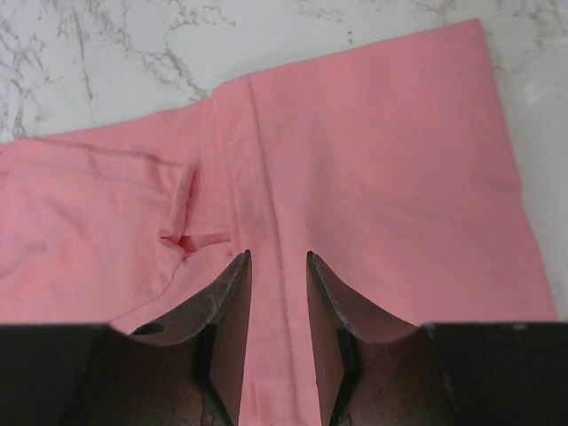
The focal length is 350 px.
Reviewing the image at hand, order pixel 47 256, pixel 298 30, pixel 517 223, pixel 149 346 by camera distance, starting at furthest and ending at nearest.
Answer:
pixel 47 256 > pixel 298 30 > pixel 517 223 > pixel 149 346

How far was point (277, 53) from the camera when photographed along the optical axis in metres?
0.240

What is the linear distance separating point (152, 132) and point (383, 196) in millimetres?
172

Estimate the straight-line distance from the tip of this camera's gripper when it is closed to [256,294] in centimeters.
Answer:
8.5

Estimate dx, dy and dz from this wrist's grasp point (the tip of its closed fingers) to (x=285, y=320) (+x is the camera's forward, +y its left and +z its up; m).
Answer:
(0.072, -0.004, -0.047)

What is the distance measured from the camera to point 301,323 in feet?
0.715

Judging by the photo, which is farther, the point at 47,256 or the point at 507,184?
the point at 47,256

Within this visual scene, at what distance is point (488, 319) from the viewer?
191mm

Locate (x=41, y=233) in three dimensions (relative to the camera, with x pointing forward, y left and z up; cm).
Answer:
(27.2, 19.1, -1.6)

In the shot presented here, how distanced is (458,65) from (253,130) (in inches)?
5.32

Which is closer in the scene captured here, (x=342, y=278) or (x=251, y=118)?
(x=342, y=278)

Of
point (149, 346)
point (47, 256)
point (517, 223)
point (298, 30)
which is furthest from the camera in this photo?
point (47, 256)

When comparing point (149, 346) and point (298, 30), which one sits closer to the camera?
point (149, 346)

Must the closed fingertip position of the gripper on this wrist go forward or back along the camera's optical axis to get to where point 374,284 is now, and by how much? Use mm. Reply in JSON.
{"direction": "forward", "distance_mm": 62}

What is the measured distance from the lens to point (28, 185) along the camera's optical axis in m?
0.279

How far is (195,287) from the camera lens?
23.6cm

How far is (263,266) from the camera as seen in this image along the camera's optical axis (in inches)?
8.94

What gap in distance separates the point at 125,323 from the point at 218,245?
0.295 ft

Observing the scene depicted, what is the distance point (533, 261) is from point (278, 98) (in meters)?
0.184

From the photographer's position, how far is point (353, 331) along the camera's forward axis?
7.0cm

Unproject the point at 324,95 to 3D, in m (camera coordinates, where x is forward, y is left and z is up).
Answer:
(0.229, -0.028, 0.078)

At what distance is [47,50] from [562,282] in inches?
15.95

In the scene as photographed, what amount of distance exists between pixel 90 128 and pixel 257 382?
0.227 meters

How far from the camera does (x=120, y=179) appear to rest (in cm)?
25.9

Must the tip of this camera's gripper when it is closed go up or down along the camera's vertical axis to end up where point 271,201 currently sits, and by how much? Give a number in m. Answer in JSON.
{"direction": "up", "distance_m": 0.029}

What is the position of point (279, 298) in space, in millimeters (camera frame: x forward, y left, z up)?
(223, 2, -54)

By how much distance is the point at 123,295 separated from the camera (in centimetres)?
24.9
